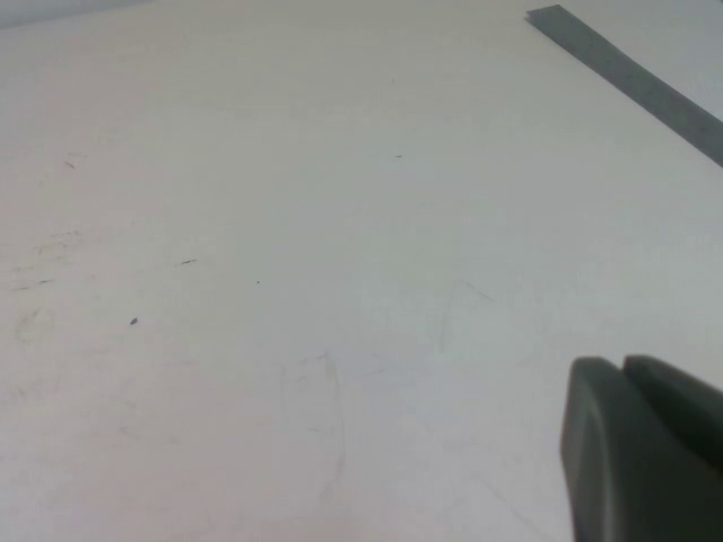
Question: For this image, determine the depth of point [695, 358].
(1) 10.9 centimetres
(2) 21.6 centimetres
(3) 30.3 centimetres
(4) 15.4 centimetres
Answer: 3

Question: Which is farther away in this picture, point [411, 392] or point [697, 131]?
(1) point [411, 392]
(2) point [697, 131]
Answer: 2

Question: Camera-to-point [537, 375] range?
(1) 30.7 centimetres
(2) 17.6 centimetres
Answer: 1

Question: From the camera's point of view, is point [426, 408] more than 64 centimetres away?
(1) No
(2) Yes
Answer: 1

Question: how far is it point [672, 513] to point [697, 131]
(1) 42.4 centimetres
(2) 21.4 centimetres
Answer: 1

